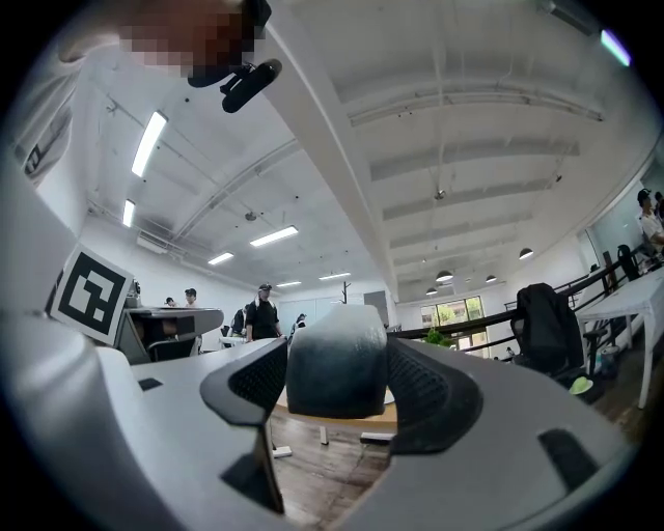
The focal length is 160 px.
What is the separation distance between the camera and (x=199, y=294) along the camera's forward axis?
15.284 feet

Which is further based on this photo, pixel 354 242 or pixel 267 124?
pixel 354 242

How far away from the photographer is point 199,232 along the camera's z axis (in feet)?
12.930

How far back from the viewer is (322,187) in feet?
9.933

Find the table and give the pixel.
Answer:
(348, 424)

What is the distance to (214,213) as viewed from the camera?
3301mm

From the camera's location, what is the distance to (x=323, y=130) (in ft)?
2.590

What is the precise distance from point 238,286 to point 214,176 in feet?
17.002

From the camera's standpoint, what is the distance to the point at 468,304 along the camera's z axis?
19.563ft

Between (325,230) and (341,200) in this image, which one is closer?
(341,200)

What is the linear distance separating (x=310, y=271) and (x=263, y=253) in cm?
255.3

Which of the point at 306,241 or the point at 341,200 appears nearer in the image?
the point at 341,200

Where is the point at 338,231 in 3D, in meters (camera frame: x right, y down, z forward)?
(0.101, -0.950, 4.555)

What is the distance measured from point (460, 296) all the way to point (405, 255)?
3.670 m

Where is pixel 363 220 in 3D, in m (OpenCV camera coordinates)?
(0.305, -0.471, 1.645)

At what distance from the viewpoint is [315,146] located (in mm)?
883

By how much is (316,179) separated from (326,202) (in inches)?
26.57

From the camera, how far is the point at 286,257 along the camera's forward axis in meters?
6.014
